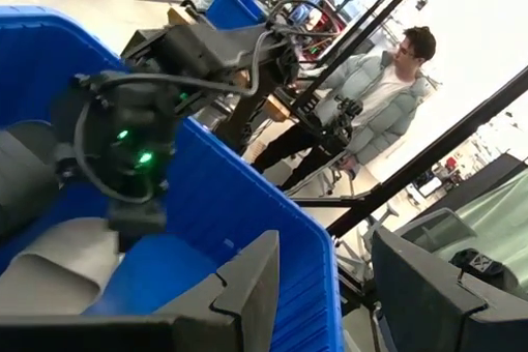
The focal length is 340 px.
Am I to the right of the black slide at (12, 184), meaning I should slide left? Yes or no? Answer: Yes.
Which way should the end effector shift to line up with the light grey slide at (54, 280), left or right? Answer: I'm going with left.
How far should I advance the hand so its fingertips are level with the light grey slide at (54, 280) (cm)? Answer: Looks like 22.8 centimeters.
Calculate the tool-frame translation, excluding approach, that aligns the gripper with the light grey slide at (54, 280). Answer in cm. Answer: It's 29.8 centimeters to the left and 17.5 centimeters down.
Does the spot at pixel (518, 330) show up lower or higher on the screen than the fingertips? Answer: The spot at pixel (518, 330) is lower in the shot.
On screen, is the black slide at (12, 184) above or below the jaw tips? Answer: In the picture, the black slide at (12, 184) is above the jaw tips.
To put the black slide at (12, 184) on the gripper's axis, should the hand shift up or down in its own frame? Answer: In gripper coordinates, the vertical direction toward the black slide at (12, 184) is down.
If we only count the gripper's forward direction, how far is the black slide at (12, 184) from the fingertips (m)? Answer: Estimated 0.223 meters.
